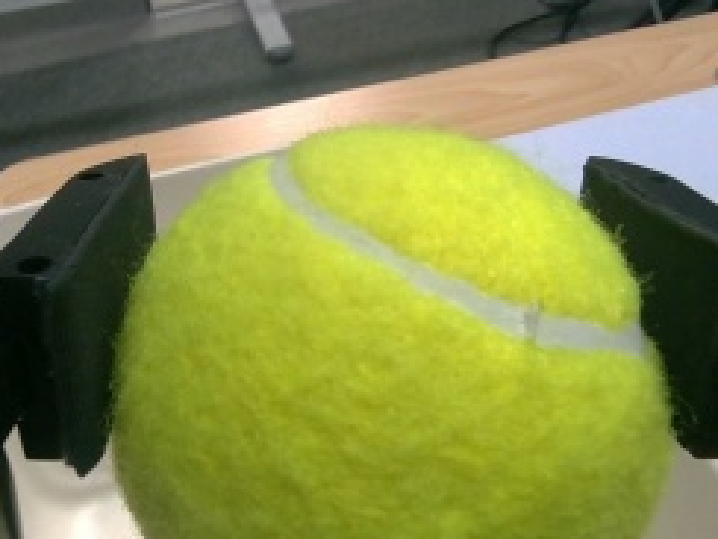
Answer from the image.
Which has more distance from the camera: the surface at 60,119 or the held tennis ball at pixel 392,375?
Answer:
I'd go with the surface at 60,119.
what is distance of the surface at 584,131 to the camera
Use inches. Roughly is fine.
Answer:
That's 17 in.
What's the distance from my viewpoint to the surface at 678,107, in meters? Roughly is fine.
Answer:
The depth is 0.44 m.
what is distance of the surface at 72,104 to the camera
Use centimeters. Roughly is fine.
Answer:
143 cm, roughly.
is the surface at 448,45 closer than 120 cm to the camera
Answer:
no
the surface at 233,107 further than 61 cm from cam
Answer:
yes
